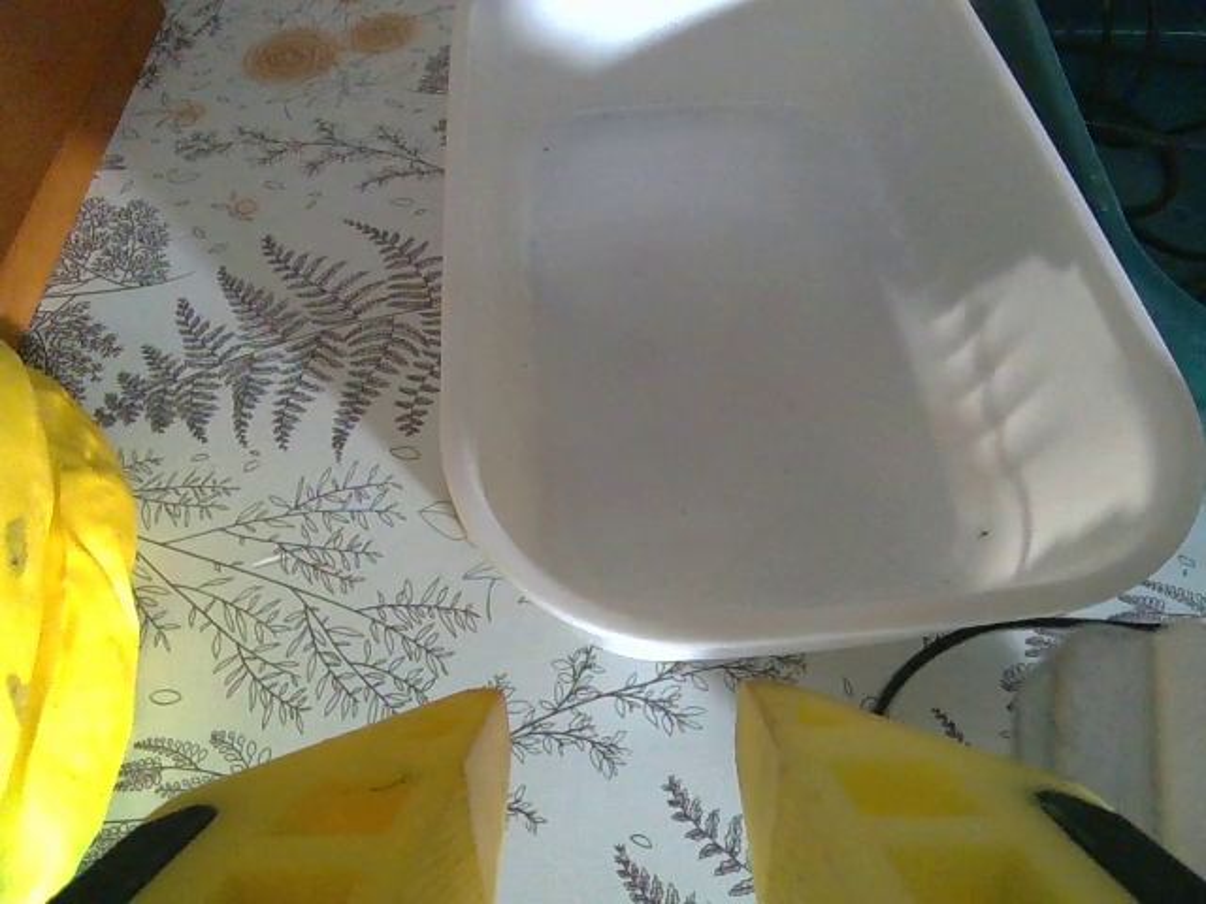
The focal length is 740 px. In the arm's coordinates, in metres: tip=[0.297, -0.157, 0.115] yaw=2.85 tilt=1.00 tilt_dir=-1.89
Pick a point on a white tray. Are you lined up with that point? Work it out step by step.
White tray: at (811, 375)
Going straight down, the gripper lands at: (607, 805)
Gap right in the image ≈ 0.067 m
Gap up in the image ≈ 0.125 m
Image right, in the arm's axes = (cos(yaw), sin(yaw)) = (cos(2.85), sin(2.85)) = (-0.958, 0.287)
Image up, in the arm's axes = (-sin(yaw), cos(yaw)) = (-0.287, -0.958)
Move = gap right × image right + gap up × image up = 0.067 × (-0.958, 0.287) + 0.125 × (-0.287, -0.958) = (-0.100, -0.101) m
Goal = tip + move = (0.297, -0.157) + (-0.100, -0.101) = (0.197, -0.258) m
Length of the move = √((-0.100)² + (-0.101)²) = 0.142 m
Lined up (within 0.02 m)? 0.142 ≥ 0.02, so no
